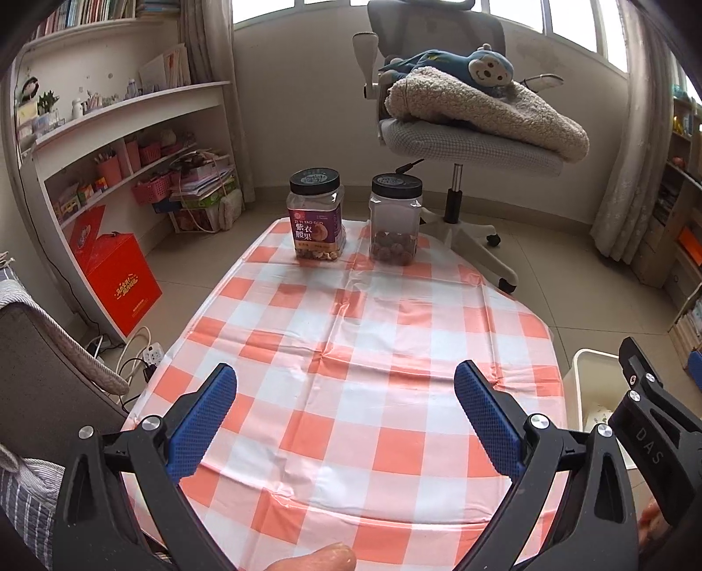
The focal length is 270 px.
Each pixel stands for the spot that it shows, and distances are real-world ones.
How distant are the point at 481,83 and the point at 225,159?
1221 millimetres

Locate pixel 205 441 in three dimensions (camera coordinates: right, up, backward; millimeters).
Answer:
(-50, -54, -77)

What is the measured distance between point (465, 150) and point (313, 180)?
0.312 meters

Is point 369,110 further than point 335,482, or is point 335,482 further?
point 369,110

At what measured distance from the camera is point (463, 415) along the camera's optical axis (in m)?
0.293

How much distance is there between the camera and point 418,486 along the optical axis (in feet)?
0.765

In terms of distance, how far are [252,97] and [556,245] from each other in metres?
1.706

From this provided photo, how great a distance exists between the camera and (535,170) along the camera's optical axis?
0.470m

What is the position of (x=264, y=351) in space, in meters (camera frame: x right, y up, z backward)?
(-0.120, -0.090, -0.384)

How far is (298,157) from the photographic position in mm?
1259

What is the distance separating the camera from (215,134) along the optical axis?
3.724ft

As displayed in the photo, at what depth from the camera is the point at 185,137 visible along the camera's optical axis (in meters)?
1.078

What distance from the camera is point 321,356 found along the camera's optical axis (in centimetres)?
37.4

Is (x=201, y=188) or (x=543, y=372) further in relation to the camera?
(x=201, y=188)

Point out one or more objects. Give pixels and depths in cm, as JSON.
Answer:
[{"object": "orange-and-white checked tablecloth", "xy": [351, 334], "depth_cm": 40.5}, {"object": "purple label", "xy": [316, 215], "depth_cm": 47.6}, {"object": "red box", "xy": [116, 277], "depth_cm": 68.0}]

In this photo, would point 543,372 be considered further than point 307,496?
Yes

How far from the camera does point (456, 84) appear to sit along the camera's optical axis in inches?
16.27

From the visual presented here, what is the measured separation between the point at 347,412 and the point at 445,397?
12.9 centimetres
